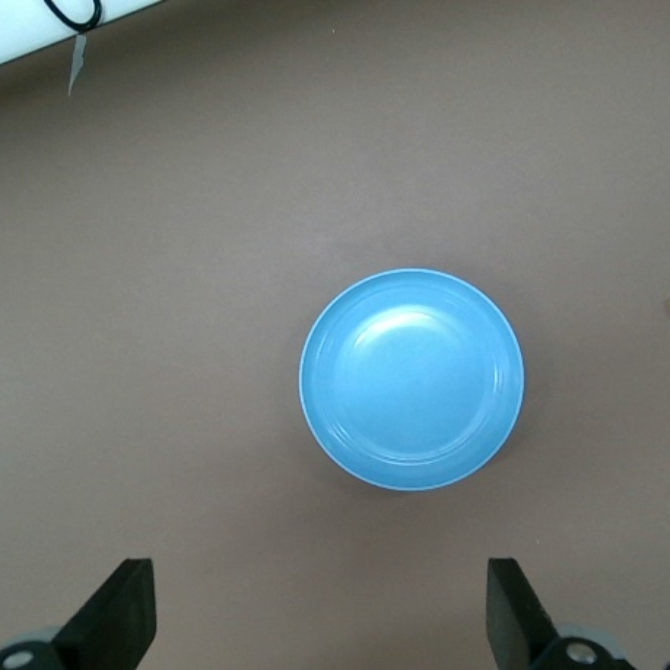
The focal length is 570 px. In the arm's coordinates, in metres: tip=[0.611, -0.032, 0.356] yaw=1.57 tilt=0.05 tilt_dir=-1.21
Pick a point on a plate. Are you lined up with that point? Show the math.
Plate: pixel (413, 375)
Where the gripper would land: (366, 382)
Error right in the picture ≈ 0.043 m
Error up in the picture ≈ 0.006 m
Picture right, in the arm's axes = (cos(yaw), sin(yaw)) = (cos(1.57), sin(1.57)) = (0.001, 1.000)
Picture up, in the arm's axes = (-sin(yaw), cos(yaw)) = (-1.000, 0.001)
Move = error right × picture right + error up × picture up = 0.043 × (0.001, 1.000) + 0.006 × (-1.000, 0.001) = (-0.006, 0.043) m
New position = tip + move = (0.611, -0.032) + (-0.006, 0.043) = (0.605, 0.011) m
Distance to move = √((-0.006)² + 0.043²) = 0.043 m
Lined up (within 0.02 m)? 0.043 ≥ 0.02, so no
